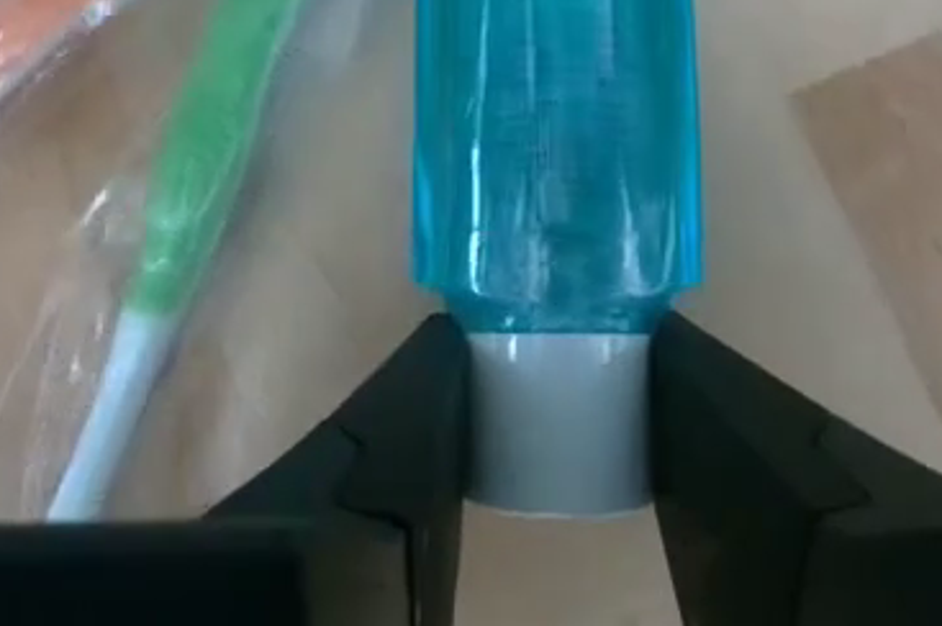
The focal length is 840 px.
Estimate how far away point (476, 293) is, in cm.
9.0
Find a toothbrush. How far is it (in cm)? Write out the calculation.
Position in the image: (209, 137)
Edge pixels: (153, 177), (233, 207)
Size in pixels = sqrt((233 - 153)**2 + (207 - 177)**2) = 85 px
Real size ~ 1.1 cm
Depth = focal length * real size / size in pixels = 840 * 1.1 / 85 = 10.9 cm
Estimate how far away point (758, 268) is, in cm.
11.3
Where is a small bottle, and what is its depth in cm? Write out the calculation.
Position in the image: (558, 206)
Edge pixels: (417, 142), (696, 142)
Size in pixels = 696 - 417 = 279 px
Real size ~ 3.2 cm
Depth = focal length * real size / size in pixels = 840 * 3.2 / 279 = 9.6 cm
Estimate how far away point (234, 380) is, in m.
0.105
